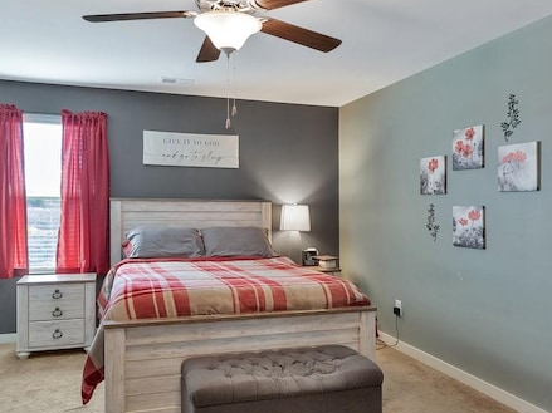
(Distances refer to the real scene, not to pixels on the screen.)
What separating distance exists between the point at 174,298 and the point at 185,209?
7.04 feet

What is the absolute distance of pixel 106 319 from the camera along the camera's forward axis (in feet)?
7.70

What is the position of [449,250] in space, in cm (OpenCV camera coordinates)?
(133, 34, 353)

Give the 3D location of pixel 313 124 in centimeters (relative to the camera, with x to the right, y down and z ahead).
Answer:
(42, -92, 515)

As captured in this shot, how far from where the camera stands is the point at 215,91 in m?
4.54

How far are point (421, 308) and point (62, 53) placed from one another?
348cm

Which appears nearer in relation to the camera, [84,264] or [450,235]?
[450,235]

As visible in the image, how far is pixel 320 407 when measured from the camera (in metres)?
2.24

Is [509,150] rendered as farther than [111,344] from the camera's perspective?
Yes

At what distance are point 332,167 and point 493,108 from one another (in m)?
2.23

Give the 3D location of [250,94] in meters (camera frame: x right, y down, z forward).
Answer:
(-0.26, -1.15, 4.70)

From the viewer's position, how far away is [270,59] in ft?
11.6

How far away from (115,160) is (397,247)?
2.83 meters

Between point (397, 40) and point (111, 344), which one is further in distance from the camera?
point (397, 40)

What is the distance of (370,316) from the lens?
2.83 metres

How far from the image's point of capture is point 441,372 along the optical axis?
139 inches

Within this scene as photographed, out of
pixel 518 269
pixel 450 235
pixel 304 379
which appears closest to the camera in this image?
pixel 304 379

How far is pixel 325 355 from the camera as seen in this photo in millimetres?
2542

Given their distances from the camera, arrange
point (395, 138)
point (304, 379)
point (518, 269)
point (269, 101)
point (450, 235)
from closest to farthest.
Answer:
point (304, 379)
point (518, 269)
point (450, 235)
point (395, 138)
point (269, 101)

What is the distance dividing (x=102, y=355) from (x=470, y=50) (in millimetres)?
3149

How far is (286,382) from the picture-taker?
7.24ft

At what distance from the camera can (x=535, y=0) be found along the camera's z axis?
8.39 feet

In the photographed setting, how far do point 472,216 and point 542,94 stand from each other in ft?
3.01
